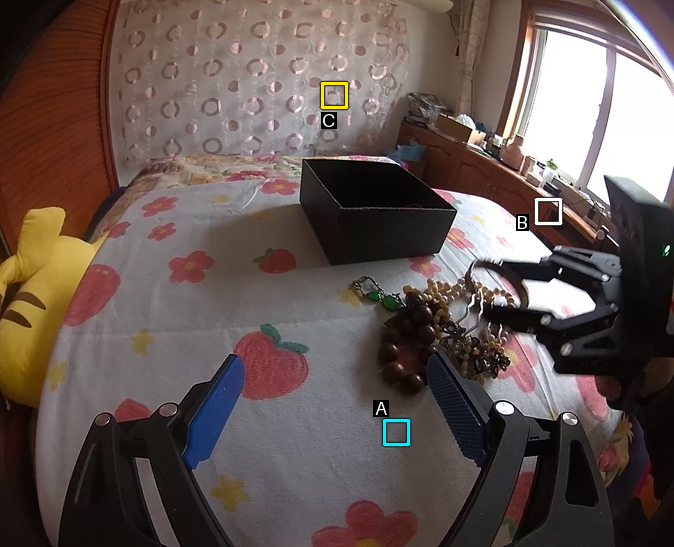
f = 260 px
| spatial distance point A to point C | 217.8 cm |
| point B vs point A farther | point B |
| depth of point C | 163.0 cm |
